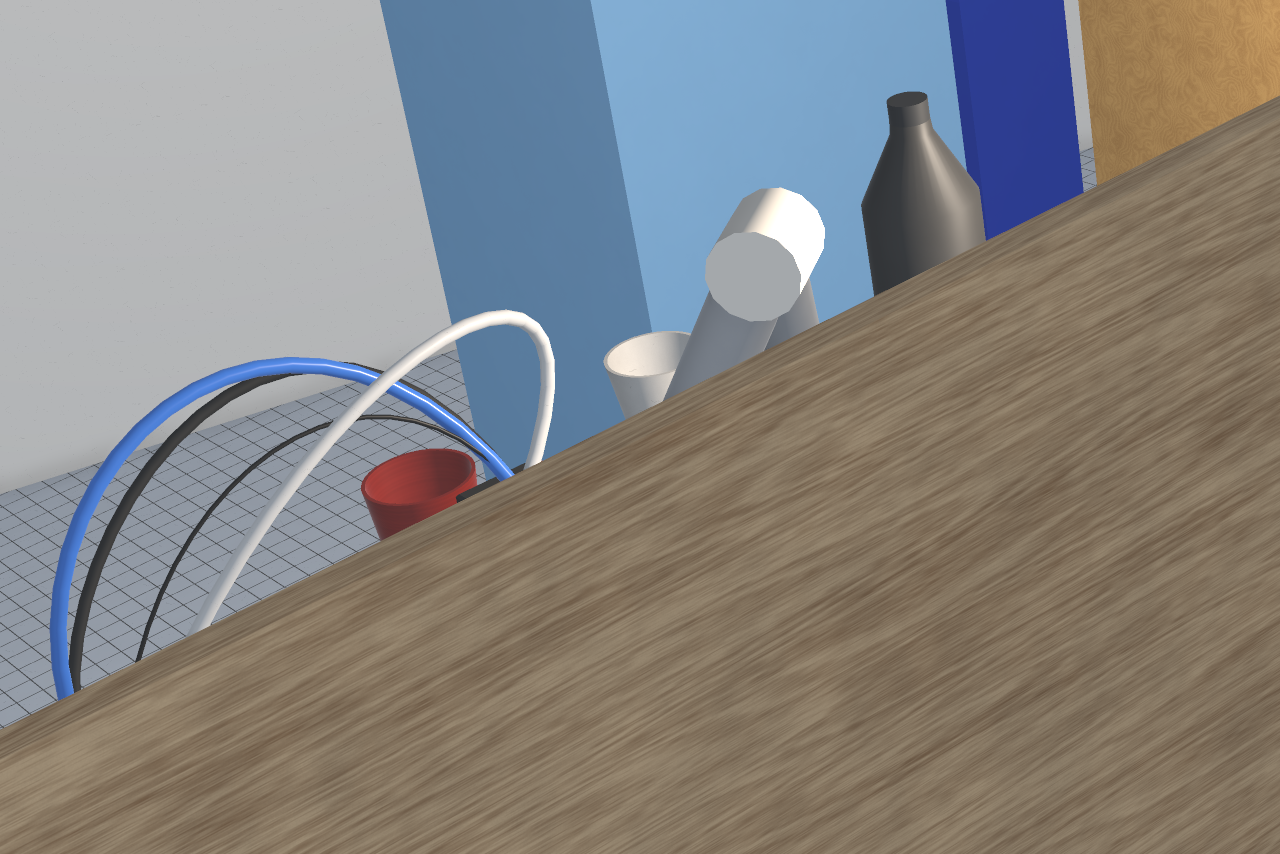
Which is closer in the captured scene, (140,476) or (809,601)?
(809,601)

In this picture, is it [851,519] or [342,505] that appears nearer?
[851,519]

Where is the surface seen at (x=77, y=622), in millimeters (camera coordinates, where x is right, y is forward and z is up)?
(-374, 1839, -130)

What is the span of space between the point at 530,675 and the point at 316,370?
72.4cm

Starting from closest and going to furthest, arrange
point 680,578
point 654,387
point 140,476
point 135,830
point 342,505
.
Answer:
point 135,830, point 680,578, point 140,476, point 654,387, point 342,505

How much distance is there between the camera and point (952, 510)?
51.73 inches

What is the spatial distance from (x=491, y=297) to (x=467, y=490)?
1.66m

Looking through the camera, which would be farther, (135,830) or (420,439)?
(420,439)

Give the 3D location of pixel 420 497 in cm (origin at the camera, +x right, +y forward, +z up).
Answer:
(-16.6, 209.2, -5.3)

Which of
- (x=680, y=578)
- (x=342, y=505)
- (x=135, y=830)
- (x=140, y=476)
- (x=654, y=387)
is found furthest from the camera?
(x=342, y=505)

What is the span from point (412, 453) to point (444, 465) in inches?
1.01

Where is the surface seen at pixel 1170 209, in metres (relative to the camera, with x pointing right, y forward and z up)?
(0.258, 1.347, 0.106)

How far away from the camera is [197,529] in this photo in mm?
1843

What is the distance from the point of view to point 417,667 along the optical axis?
3.764 feet

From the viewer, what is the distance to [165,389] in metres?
4.49

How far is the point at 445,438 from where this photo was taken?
171.45 inches

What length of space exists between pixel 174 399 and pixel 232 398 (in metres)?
0.08

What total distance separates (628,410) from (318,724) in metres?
1.14

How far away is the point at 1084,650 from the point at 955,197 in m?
0.67

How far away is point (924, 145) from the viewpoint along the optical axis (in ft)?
6.58

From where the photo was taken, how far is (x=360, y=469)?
430.9cm

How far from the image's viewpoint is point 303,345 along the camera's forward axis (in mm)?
4544

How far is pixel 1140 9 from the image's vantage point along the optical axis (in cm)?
245.8
